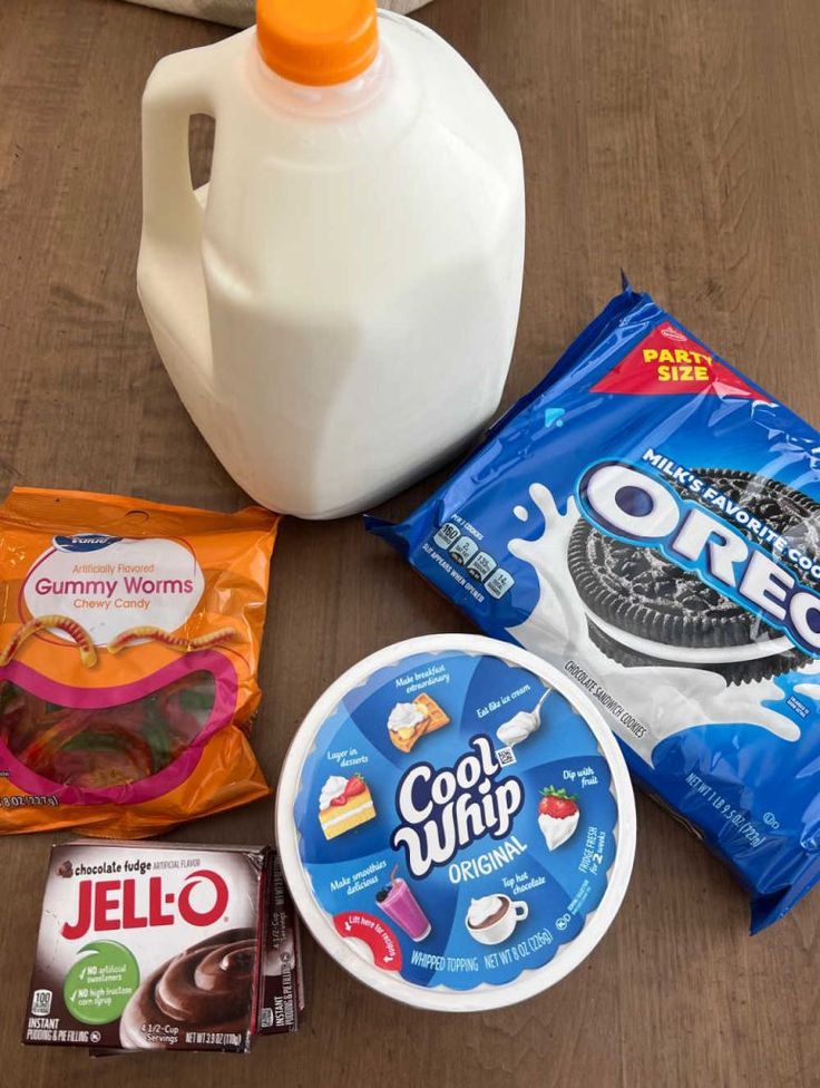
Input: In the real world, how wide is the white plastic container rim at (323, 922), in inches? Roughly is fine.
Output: My estimate is 5 inches.
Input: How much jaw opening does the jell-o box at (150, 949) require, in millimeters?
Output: Maybe 91 millimeters.
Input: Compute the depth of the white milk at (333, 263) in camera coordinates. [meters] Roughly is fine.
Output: Close to 0.50 meters.
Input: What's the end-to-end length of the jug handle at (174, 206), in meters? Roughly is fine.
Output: That's around 0.13 meters.
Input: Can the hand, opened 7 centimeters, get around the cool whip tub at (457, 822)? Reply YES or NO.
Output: NO
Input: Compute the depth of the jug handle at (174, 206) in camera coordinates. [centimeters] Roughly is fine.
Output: 56 centimeters.
